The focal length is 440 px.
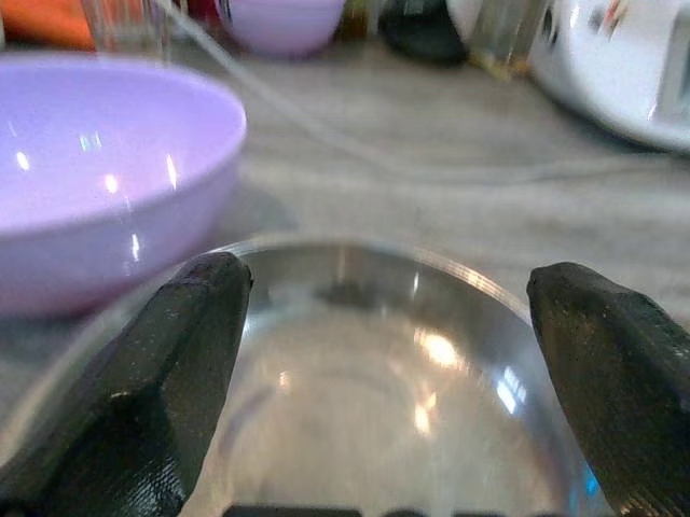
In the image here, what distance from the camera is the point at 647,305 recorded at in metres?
0.07

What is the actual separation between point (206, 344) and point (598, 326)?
66 millimetres

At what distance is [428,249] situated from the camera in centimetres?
21.9

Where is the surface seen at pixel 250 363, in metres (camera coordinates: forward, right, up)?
(0.154, -0.033, -0.039)

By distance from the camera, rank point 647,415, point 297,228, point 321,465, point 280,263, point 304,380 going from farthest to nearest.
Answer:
point 297,228 → point 280,263 → point 304,380 → point 321,465 → point 647,415

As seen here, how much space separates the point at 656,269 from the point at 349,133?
0.20 metres

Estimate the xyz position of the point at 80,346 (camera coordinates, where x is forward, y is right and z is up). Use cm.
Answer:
(14.9, -9.0, -3.2)

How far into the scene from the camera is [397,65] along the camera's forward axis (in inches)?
18.15

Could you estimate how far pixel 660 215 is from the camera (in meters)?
0.27

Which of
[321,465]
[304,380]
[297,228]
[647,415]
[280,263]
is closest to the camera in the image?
[647,415]

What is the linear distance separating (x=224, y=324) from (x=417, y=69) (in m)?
0.44

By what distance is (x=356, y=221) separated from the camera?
0.23m

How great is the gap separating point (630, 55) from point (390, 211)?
9.51 inches

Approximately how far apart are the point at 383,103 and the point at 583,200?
7.02 inches

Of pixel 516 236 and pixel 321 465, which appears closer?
pixel 321 465

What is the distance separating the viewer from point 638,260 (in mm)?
233

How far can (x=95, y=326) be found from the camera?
0.507ft

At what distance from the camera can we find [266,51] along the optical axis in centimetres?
44.0

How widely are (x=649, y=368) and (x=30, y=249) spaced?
14.3cm

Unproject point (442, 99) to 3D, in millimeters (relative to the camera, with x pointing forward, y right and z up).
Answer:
(396, 89, 139)

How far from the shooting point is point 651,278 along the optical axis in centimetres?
22.2

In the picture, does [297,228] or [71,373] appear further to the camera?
[297,228]
